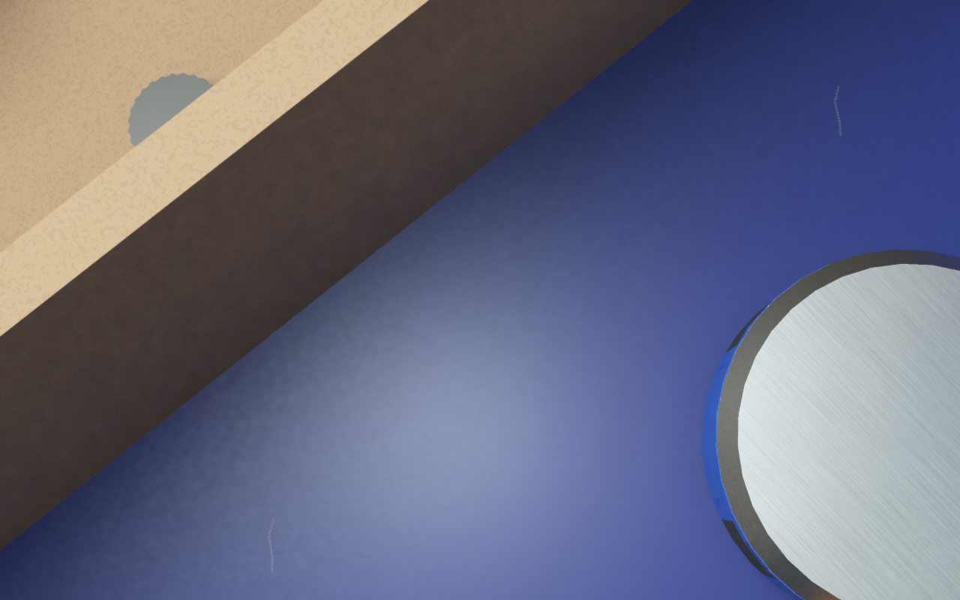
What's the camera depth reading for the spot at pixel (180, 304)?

25.3 cm.

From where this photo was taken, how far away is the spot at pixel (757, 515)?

27.7 cm.

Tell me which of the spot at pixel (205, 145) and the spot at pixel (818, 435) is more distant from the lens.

The spot at pixel (818, 435).

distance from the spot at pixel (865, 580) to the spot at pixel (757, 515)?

2.6 cm.

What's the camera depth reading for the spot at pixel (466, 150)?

30.3 cm.

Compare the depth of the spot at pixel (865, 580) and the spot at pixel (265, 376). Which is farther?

The spot at pixel (265, 376).

